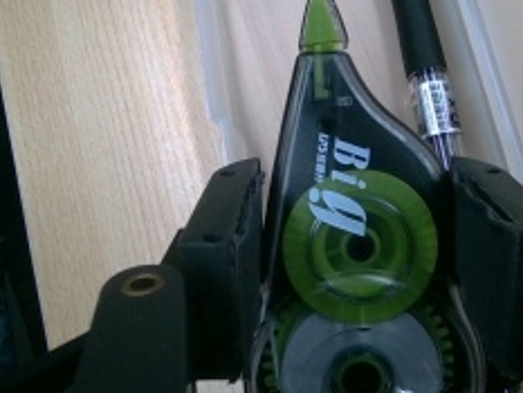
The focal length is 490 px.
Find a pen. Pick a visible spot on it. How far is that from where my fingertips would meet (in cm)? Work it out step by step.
Where the fingertips would meet: pixel (352, 189), depth ≈ 11.2 cm
Pen: pixel (420, 50), depth ≈ 13.7 cm
Ahead = object depth - fingertip depth = 13.7 - 11.2 = 2.5 cm
Right of the fingertips ≈ 2.1 cm
Down from the fingertips ≈ -3.8 cm
Straight-line distance = √(ahead² + right² + down²) = √(2.5² + 2.1² + (-3.8)²) = 5.0 cm
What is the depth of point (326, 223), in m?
0.09
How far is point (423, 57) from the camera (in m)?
0.14
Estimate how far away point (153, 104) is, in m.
0.15
